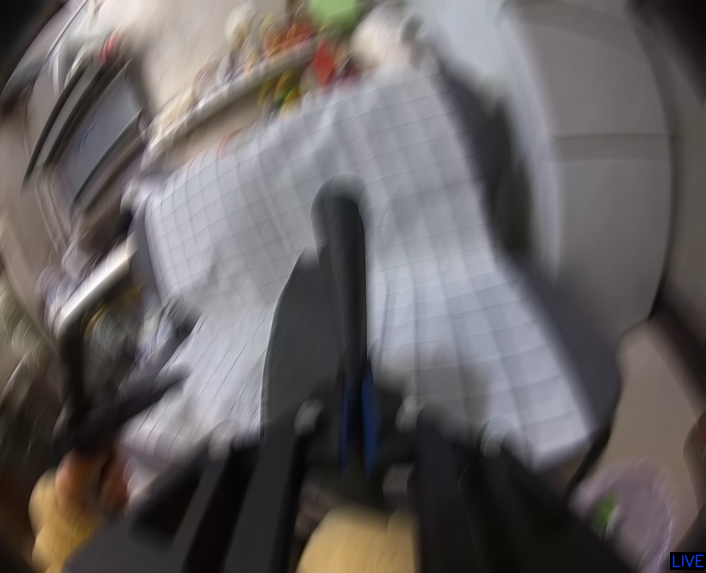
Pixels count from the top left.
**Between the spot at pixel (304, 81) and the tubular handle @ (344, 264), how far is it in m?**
0.816 m

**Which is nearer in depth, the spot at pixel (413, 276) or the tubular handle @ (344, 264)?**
The tubular handle @ (344, 264)

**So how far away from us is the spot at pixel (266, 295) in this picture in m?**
0.521 m

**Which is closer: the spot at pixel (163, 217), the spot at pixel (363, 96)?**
The spot at pixel (363, 96)

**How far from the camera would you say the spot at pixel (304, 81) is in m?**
0.613 m

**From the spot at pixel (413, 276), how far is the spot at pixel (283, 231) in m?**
0.239 m

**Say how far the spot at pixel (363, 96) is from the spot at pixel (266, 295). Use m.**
0.414 m

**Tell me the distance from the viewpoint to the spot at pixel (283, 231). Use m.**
0.464 m

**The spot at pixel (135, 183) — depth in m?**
0.859 m

